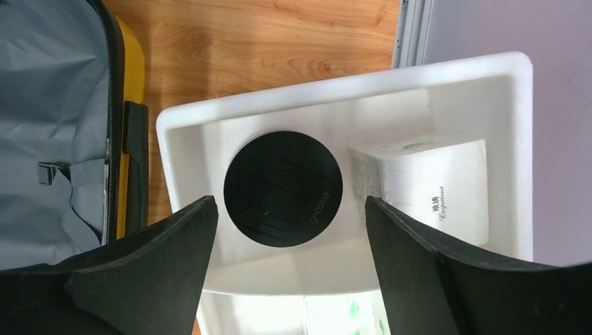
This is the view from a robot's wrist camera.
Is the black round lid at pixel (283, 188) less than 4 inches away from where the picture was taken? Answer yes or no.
No.

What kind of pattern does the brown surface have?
Wood grain

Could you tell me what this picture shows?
A gripper's two dark fingers reach over a white bin holding a black round object and a white box, with an open grey bag beside it on a wooden surface.

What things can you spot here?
Black round object, white box, white bin, grey bag, gripper fingers

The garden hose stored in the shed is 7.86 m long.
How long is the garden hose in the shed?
7.86 m

